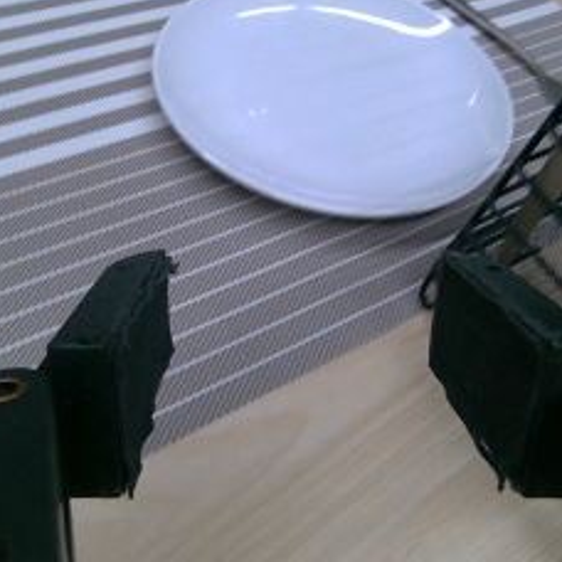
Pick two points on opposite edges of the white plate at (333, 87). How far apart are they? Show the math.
Physical size ≈ 19.8 cm
Edges: (154, 50), (510, 139)
Size in pixels = √((510 - 154)² + (139 - 50)²) = 367 px
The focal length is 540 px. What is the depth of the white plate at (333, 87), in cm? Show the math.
Depth = focal length · physical size / size in pixels = 540 · 19.8 / 367 = 29.1 cm
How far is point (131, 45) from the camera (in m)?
0.319
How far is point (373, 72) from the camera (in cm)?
32.1
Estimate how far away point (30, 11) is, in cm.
32.7
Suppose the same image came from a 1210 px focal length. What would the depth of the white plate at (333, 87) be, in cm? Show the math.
Depth = focal length · physical size / size in pixels = 1210 · 19.8 / 367 = 65.3 cm
